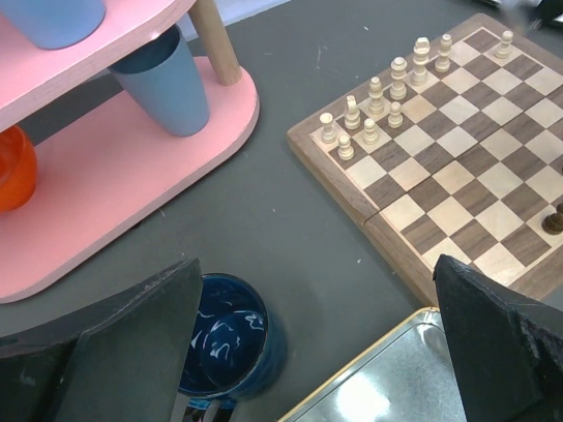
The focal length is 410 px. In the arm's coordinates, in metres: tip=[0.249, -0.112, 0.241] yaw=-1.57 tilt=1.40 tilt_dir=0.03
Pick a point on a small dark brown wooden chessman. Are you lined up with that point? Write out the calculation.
Small dark brown wooden chessman: at (553, 224)
Where the gripper would land if it went straight down: (353, 361)
Error right in the picture ≈ 0.172 m
Error up in the picture ≈ 0.108 m
Picture right, in the arm's axes = (cos(yaw), sin(yaw)) = (cos(-1.57), sin(-1.57)) = (0.001, -1.000)
Picture up, in the arm's axes = (-sin(yaw), cos(yaw)) = (1.000, 0.001)
Move = error right × picture right + error up × picture up = 0.172 × (0.001, -1.000) + 0.108 × (1.000, 0.001) = (0.108, -0.172) m
New position = tip + move = (0.249, -0.112) + (0.108, -0.172) = (0.357, -0.284) m
Length of the move = √(0.108² + (-0.172)²) = 0.203 m
Lined up (within 0.02 m)? 0.203 ≥ 0.02, so no
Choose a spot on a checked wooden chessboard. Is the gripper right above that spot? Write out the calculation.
Checked wooden chessboard: at (461, 183)
Where the gripper would land if it went straight down: (353, 361)
Error right in the picture ≈ 0.107 m
Error up in the picture ≈ 0.162 m
Picture right, in the arm's axes = (cos(yaw), sin(yaw)) = (cos(-1.57), sin(-1.57)) = (0.001, -1.000)
Picture up, in the arm's axes = (-sin(yaw), cos(yaw)) = (1.000, 0.001)
Move = error right × picture right + error up × picture up = 0.107 × (0.001, -1.000) + 0.162 × (1.000, 0.001) = (0.162, -0.107) m
New position = tip + move = (0.249, -0.112) + (0.162, -0.107) = (0.411, -0.219) m
Length of the move = √(0.162² + (-0.107)²) = 0.194 m
Lined up (within 0.02 m)? 0.194 ≥ 0.02, so no
